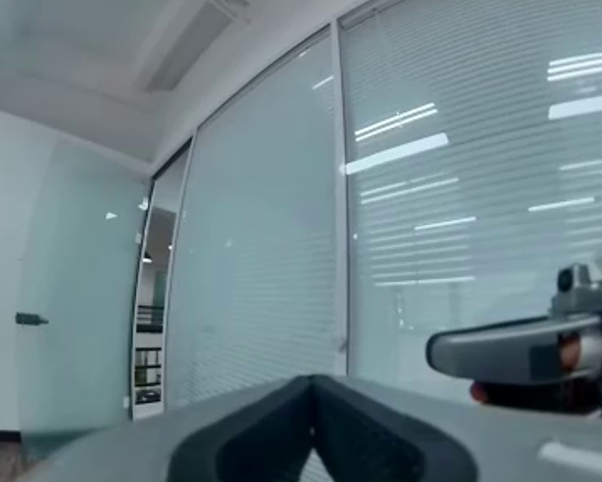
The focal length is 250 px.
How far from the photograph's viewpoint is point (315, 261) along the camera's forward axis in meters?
0.683

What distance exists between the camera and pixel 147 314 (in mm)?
2155

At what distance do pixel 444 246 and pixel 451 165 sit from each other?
0.184 metres

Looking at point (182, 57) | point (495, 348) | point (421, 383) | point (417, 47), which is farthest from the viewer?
point (182, 57)

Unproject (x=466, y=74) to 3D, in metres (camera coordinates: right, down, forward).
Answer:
(0.416, -0.425, 0.512)

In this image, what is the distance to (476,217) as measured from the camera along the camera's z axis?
1.495 ft

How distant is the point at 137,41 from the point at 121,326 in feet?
8.310

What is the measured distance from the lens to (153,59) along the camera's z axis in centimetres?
183.1

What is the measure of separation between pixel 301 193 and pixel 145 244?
5.919ft

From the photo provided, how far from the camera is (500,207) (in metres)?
0.429

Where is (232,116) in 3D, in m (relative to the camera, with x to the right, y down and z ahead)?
(-0.351, -0.649, 1.226)

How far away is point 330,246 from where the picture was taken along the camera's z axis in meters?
0.660

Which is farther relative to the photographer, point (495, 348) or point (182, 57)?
point (182, 57)

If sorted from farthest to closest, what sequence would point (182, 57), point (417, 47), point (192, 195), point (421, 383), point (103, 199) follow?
point (182, 57) > point (103, 199) > point (192, 195) > point (417, 47) > point (421, 383)

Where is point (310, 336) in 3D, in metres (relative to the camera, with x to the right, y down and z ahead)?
(0.025, 0.252, 0.638)

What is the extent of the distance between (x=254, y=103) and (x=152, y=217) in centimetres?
157.3

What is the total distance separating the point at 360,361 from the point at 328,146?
59.9 centimetres

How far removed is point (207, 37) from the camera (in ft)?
6.106

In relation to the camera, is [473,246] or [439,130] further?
[439,130]

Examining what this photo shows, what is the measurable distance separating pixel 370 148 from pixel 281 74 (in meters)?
0.678

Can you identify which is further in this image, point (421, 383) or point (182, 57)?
point (182, 57)

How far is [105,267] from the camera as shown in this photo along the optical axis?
1659mm

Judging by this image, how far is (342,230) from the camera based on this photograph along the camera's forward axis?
64.1 centimetres
